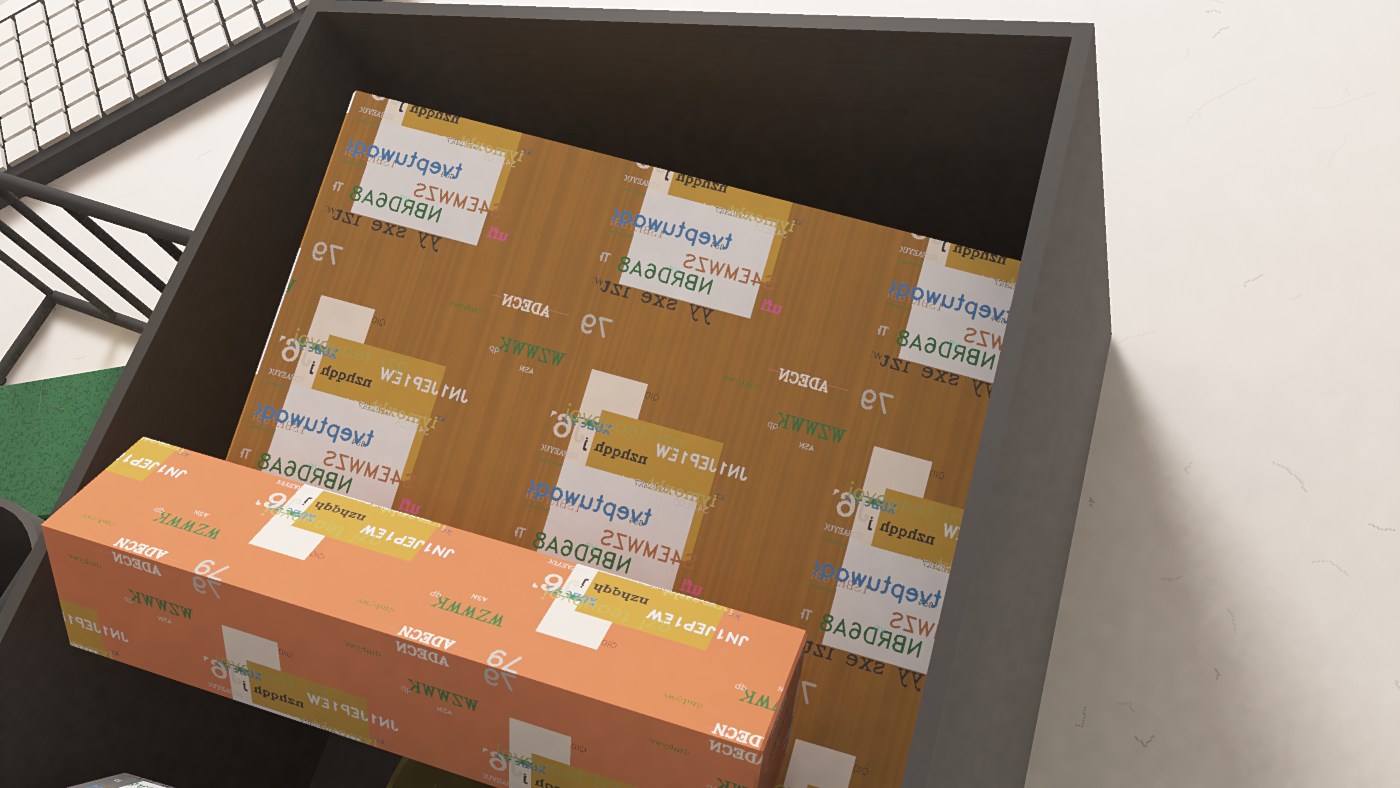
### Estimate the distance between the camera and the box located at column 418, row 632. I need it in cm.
32.4 cm

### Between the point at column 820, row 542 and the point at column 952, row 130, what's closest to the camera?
the point at column 820, row 542

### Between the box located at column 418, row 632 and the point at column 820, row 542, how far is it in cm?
10.9 cm

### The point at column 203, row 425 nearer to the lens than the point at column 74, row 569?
no

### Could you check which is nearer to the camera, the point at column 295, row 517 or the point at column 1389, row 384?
the point at column 295, row 517

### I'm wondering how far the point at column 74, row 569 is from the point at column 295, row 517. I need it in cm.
5.6 cm

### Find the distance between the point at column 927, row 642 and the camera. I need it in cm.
36.4 cm

